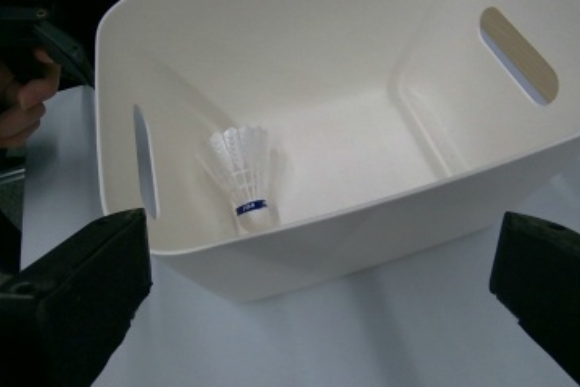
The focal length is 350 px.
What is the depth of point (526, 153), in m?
0.144
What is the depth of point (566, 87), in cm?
20.4
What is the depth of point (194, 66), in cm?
28.0
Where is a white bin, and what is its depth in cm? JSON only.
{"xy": [419, 139], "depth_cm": 31.7}
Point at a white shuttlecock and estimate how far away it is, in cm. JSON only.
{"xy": [234, 153], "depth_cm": 29.7}
